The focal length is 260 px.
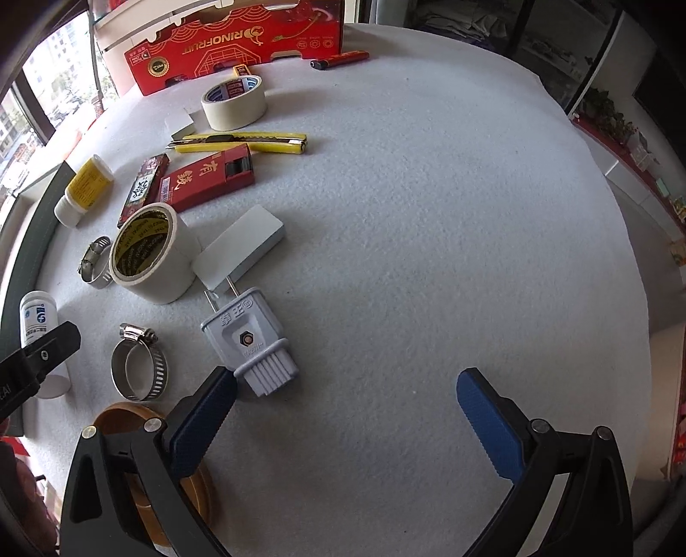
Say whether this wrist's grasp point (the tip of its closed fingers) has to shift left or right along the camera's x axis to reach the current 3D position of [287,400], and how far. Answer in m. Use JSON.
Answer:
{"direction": "left", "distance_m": 0.026}

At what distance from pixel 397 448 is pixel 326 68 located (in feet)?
1.03

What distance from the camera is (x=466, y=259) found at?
0.13 meters

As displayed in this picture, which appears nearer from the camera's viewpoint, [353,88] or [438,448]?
[438,448]

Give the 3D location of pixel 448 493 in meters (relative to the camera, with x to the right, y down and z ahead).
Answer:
(0.048, 0.095, 0.092)

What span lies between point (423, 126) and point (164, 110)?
25.5 centimetres

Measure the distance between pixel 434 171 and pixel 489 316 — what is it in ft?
0.31

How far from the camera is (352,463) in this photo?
0.317 ft

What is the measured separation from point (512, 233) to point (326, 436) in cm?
15.3

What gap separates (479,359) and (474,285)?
38 mm

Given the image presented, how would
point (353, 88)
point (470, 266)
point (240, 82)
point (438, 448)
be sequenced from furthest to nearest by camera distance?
point (353, 88) > point (240, 82) > point (470, 266) > point (438, 448)

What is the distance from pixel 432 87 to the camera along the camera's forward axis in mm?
193

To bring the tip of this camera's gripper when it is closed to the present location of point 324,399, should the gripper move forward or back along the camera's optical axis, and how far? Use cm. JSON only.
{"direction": "back", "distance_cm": 2.4}

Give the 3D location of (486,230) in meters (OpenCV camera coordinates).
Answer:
(0.083, -0.037, 0.137)

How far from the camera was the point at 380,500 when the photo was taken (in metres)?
0.09

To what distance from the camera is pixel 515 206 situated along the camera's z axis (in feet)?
0.48

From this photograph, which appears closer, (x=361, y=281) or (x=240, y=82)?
(x=361, y=281)

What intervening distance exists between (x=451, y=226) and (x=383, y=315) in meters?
0.07

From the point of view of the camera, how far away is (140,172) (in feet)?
0.43

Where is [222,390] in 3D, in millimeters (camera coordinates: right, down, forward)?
(-49, 38, 91)

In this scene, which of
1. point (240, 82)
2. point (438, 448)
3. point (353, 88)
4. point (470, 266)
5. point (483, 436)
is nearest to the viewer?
point (483, 436)

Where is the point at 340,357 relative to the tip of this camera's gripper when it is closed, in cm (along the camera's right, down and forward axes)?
(-0.4, -0.8, -1.8)

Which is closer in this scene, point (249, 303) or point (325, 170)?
point (249, 303)

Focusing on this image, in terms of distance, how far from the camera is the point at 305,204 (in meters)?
0.14

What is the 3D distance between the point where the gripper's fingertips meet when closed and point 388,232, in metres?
0.07

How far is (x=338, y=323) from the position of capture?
4.57 inches

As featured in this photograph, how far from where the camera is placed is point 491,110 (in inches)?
7.46
